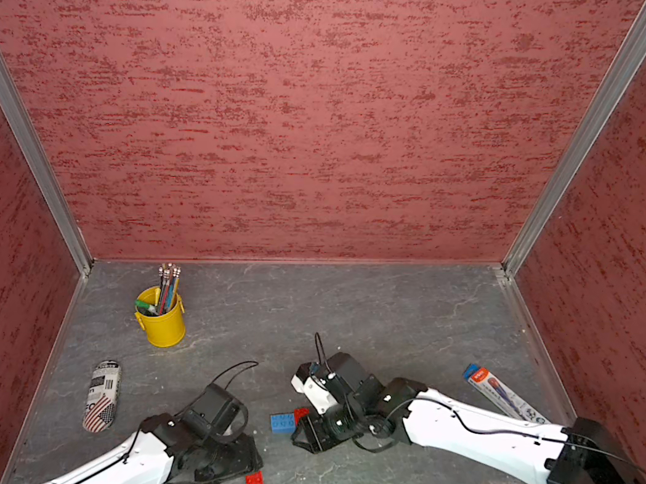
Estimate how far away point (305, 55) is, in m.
0.837
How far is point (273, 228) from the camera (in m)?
1.164
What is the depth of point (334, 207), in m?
1.122
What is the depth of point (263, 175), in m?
1.045
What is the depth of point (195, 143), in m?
0.986
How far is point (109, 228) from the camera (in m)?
1.178
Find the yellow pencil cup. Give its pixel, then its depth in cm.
(167, 329), 103.6 cm
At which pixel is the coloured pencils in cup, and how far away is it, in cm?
(170, 274), 97.0 cm
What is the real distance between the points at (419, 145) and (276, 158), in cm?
31.9
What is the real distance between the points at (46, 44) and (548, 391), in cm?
128.0
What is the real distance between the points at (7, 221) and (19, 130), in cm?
19.9
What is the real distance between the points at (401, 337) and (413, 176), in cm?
38.3
